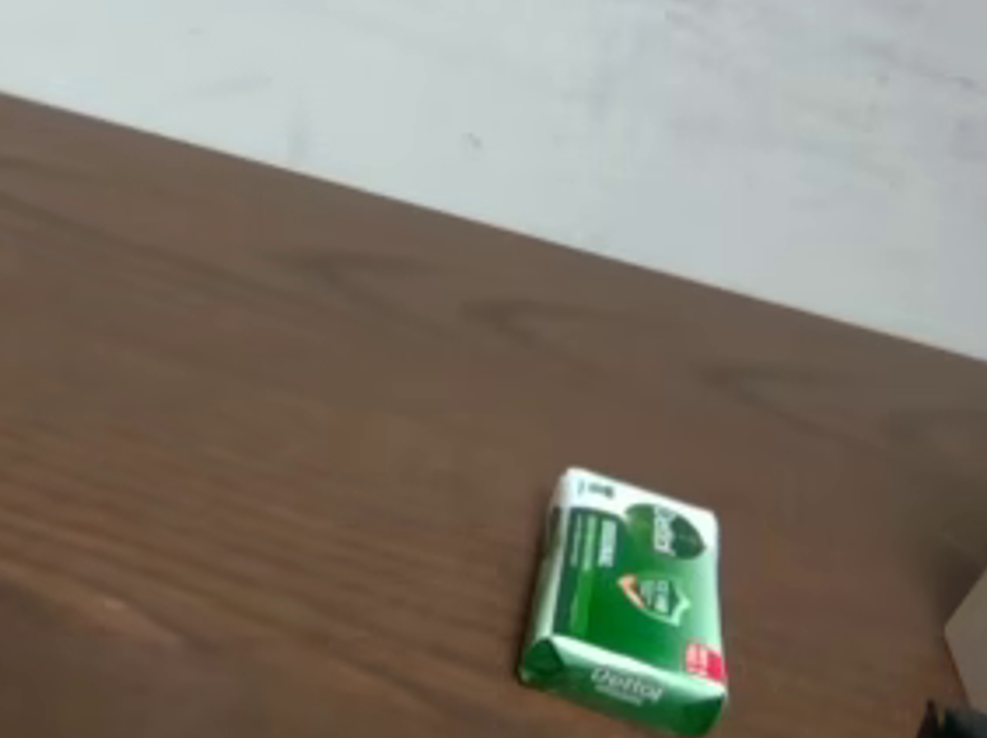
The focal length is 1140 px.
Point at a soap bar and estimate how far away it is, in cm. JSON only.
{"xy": [621, 645], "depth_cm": 32.9}
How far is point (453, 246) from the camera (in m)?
0.591
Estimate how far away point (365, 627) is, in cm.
34.7
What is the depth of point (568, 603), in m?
0.338
